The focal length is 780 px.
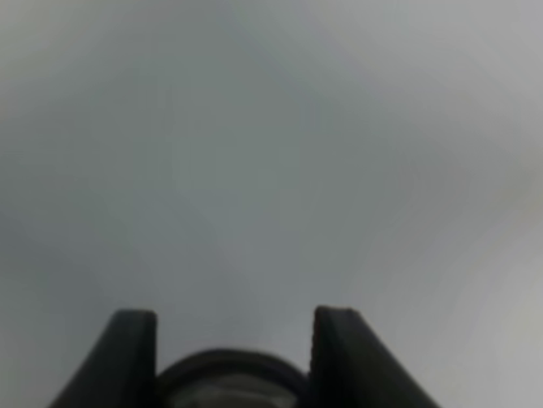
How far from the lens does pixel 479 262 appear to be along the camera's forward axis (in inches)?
7.13

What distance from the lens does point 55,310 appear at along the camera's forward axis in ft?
0.539

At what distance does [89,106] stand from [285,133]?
45 millimetres

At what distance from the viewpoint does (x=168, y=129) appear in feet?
0.572

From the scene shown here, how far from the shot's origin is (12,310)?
6.41 inches

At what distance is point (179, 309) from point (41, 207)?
3.7 cm

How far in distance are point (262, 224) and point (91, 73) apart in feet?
0.168

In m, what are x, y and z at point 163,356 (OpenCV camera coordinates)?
(-0.023, 0.032, 0.168)

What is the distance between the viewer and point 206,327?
0.169m

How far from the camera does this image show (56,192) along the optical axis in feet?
0.552

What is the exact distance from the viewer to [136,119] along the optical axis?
17.4cm

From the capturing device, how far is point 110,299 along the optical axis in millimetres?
167

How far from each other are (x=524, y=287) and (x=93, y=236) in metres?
0.096

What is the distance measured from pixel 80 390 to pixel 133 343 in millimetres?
12

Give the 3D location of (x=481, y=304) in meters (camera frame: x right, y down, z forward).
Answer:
(0.046, 0.022, 0.180)

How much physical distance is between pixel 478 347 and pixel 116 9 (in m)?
0.111

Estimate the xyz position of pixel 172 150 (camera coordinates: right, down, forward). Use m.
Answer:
(-0.022, -0.012, 0.174)

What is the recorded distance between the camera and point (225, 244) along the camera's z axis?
0.565 feet
